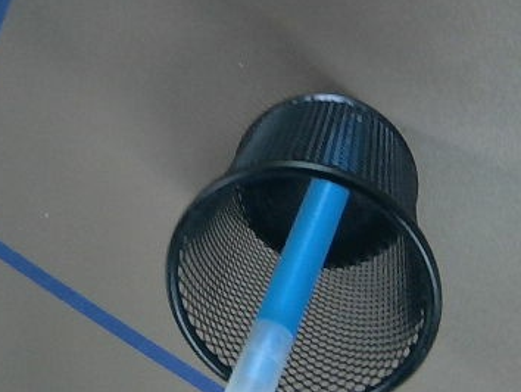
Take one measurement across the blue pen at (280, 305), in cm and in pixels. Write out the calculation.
Physical size ≈ 1.6 cm
Edges: (264, 298), (304, 315)
Size in pixels = √((304 − 264)² + (315 − 298)²) = 43 px
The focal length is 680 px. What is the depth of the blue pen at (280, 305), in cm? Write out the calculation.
Distance from the camera = focal length × physical size / size in pixels = 680 × 1.6 / 43 = 25.3 cm
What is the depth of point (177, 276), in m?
0.258
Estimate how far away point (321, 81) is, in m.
0.305
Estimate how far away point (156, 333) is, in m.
0.369
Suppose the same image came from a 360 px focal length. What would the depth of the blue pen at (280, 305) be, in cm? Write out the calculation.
Distance from the camera = focal length × physical size / size in pixels = 360 × 1.6 / 43 = 13.4 cm
